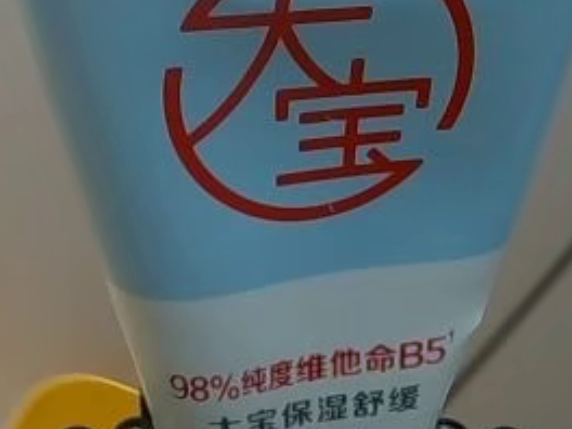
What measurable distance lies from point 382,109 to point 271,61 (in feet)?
0.051

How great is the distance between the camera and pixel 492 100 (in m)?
0.104

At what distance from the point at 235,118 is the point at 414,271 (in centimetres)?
3.7

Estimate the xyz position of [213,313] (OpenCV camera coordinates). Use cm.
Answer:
(-1.0, 1.3, 11.2)

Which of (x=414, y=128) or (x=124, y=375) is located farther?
(x=124, y=375)

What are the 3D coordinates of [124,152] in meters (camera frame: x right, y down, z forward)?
(-0.018, -0.007, 0.096)

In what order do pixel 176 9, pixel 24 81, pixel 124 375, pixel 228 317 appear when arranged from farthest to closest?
pixel 124 375, pixel 24 81, pixel 228 317, pixel 176 9

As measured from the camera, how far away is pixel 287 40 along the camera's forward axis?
0.091m

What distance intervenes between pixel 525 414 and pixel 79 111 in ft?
1.107

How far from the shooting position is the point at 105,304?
37.4 cm

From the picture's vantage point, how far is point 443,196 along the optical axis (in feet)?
0.365

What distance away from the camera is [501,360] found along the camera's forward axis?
37.3cm

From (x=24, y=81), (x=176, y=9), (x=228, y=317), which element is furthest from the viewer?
(x=24, y=81)

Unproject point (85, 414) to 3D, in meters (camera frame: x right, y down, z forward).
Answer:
(-0.087, 0.087, 0.365)

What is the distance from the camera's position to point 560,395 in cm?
38.1

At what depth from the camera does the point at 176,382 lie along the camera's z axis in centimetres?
12.0

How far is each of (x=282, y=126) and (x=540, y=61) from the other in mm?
32

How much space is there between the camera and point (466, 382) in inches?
15.00

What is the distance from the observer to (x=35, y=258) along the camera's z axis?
1.190 ft

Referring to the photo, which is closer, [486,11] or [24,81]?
[486,11]

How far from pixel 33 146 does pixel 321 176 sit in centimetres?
25.3

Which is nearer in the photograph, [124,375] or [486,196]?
[486,196]
